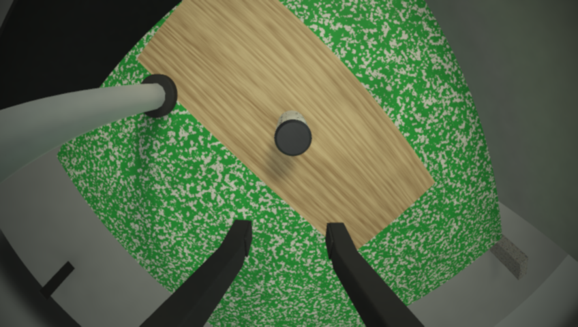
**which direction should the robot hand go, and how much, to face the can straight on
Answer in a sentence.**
The move is 1 mm right and 11 mm up.

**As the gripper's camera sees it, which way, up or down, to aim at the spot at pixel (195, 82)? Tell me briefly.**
Up, as the camera sees it.

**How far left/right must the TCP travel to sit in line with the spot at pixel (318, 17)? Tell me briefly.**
About 50 mm right.

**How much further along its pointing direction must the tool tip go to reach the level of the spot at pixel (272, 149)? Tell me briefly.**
Close to 353 mm.

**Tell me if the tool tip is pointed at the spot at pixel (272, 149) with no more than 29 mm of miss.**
No.

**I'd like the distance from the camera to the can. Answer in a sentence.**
I'd say 332 mm.

